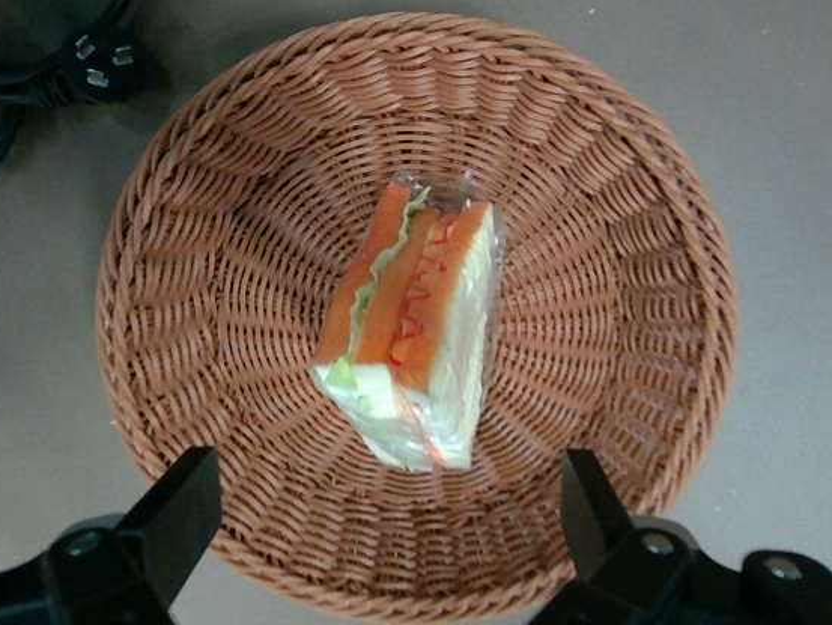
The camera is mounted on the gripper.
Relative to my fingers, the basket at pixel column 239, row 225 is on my left.
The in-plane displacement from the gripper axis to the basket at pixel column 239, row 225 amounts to 0.088 meters left and 0.053 meters up.
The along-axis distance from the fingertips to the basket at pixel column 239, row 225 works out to 0.145 meters.
